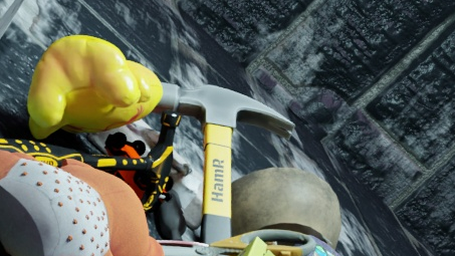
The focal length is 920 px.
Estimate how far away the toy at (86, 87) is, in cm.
97.4
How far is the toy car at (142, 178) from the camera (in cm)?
105.2
